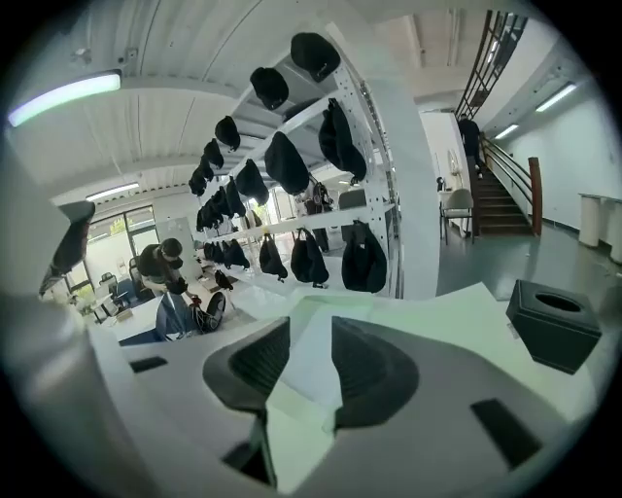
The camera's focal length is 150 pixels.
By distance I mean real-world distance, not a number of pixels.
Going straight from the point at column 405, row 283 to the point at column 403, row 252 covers 22.0cm.
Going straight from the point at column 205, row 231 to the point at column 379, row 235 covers 189.9cm.
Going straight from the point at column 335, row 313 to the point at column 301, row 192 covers 47.1cm.
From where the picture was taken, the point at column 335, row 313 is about 37.2cm away.
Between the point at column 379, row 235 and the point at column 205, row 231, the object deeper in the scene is the point at column 205, row 231.
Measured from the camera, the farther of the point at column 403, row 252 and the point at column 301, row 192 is the point at column 403, row 252.
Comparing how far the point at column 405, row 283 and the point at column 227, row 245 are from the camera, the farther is the point at column 227, row 245.
